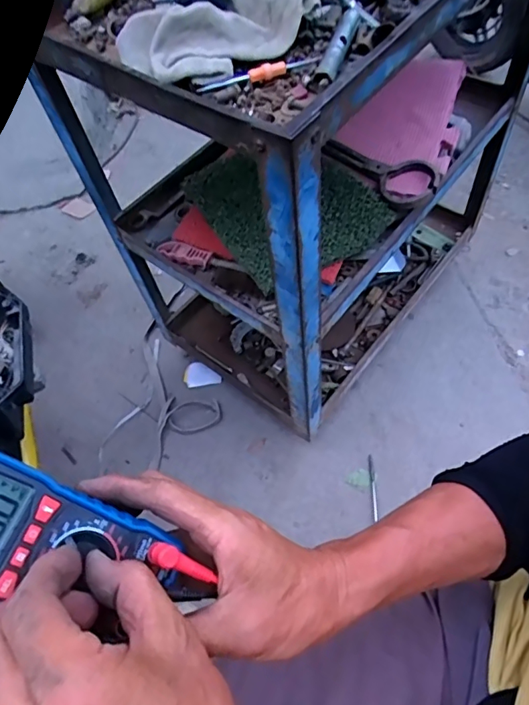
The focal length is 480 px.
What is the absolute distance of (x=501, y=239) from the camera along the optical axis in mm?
1186

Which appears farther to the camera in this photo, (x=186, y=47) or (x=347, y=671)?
(x=186, y=47)

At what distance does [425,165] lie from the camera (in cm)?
70.1

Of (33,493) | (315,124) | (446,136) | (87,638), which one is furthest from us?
(446,136)

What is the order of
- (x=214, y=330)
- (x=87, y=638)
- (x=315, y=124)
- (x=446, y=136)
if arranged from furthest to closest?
1. (x=214, y=330)
2. (x=446, y=136)
3. (x=315, y=124)
4. (x=87, y=638)

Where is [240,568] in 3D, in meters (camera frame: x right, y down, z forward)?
(-0.013, 0.119, 0.266)

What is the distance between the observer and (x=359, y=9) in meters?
0.483

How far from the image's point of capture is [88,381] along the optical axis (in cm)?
107.2

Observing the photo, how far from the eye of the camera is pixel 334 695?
1.202ft

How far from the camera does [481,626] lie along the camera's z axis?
1.330 feet

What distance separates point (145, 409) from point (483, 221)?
36.79 inches

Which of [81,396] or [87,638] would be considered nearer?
[87,638]

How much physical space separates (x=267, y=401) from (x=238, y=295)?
29.2 cm

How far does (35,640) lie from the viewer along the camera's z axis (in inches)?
7.15

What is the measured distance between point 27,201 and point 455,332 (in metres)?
1.196

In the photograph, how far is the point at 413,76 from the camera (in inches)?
27.25

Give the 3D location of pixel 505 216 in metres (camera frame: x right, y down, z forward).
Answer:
(0.610, -0.346, 1.224)

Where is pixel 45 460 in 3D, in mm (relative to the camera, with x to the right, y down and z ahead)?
(-435, 215, 961)

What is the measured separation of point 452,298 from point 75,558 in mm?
1036

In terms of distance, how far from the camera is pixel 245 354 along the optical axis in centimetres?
98.3

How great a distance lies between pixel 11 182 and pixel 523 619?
1.499m

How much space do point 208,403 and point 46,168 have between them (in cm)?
86.3

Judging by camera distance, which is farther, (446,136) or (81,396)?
(81,396)
